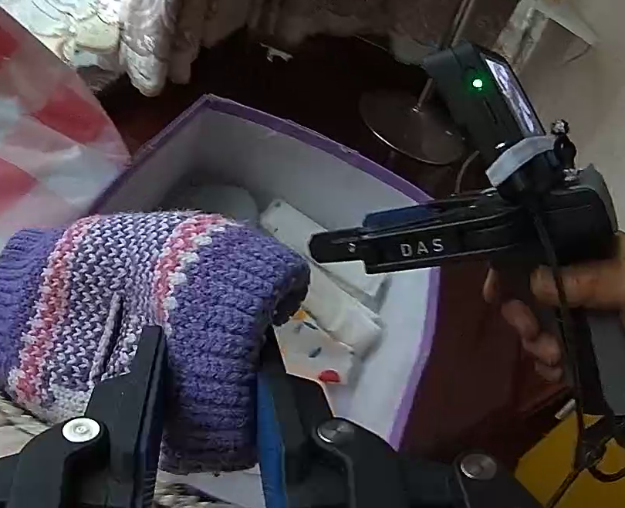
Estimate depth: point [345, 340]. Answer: Approx. 41.5 cm
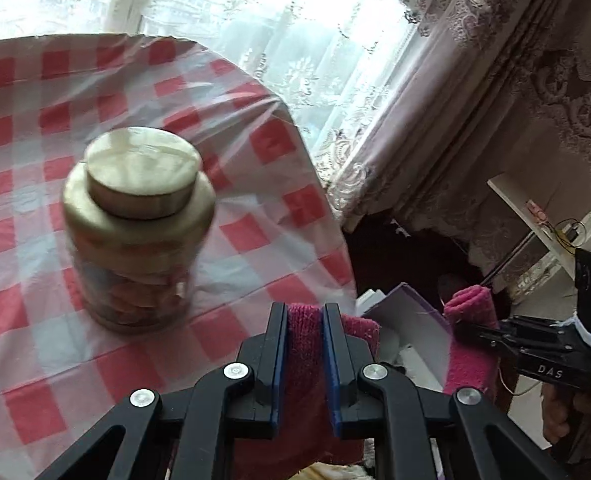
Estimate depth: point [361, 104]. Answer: Approx. 116.4 cm
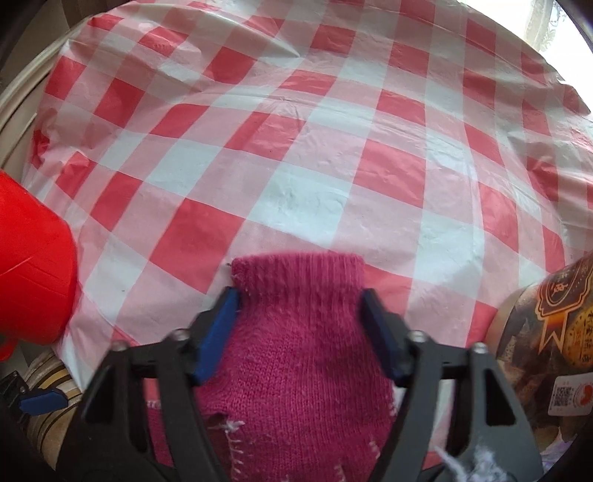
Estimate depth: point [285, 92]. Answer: Approx. 21.6 cm
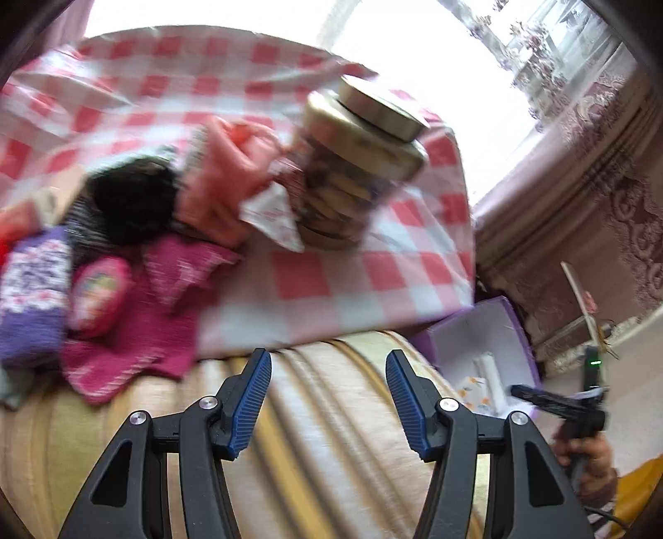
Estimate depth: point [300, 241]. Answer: Approx. 27.5 cm
